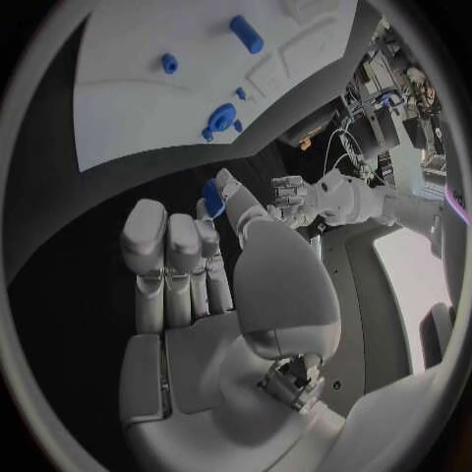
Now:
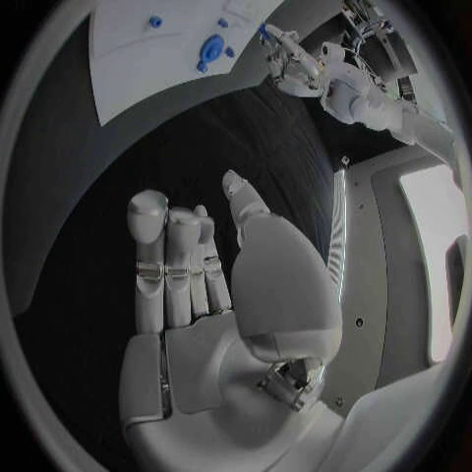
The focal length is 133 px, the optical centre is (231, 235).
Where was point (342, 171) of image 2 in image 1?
[318, 237]
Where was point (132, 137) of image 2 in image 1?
[118, 187]
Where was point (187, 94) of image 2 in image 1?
[186, 156]
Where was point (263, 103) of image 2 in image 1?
[253, 170]
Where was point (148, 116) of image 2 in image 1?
[140, 170]
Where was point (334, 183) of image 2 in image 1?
[311, 250]
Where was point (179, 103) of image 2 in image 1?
[176, 163]
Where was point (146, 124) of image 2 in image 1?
[136, 177]
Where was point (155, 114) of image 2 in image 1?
[148, 169]
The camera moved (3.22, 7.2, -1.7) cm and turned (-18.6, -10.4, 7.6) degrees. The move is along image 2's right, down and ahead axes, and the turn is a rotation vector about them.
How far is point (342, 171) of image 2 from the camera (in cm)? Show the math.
Match in image 1: (318, 237)
Lens distortion: too large to triangulate
Depth by eye ≈ 203.9 cm
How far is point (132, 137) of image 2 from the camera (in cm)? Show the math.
Match in image 1: (118, 187)
Lens distortion: too large to triangulate
Depth by eye ≈ 23.9 cm
